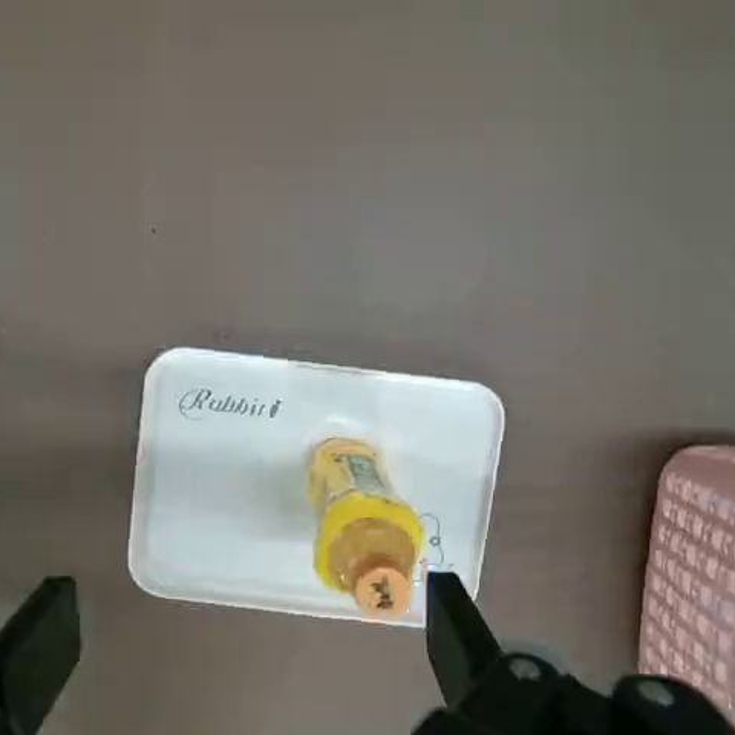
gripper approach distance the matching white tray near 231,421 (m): 0.355
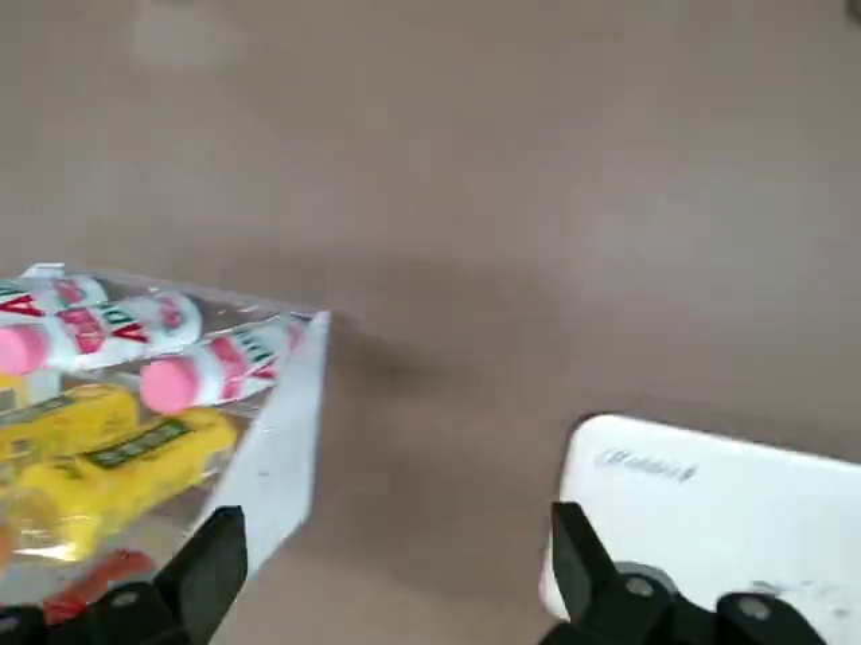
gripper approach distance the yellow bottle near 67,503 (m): 0.153
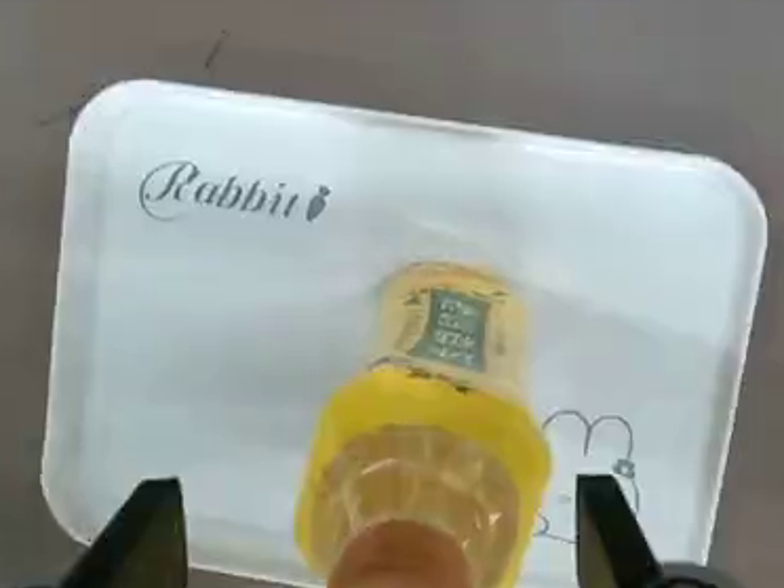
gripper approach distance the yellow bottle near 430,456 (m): 0.032
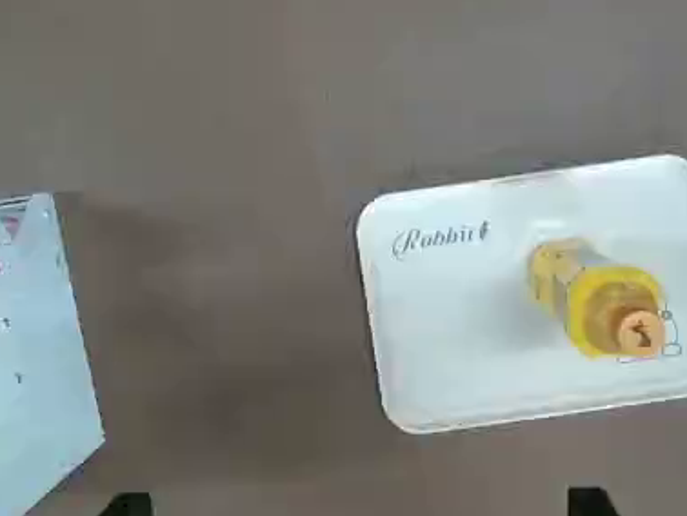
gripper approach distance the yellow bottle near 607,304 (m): 0.293
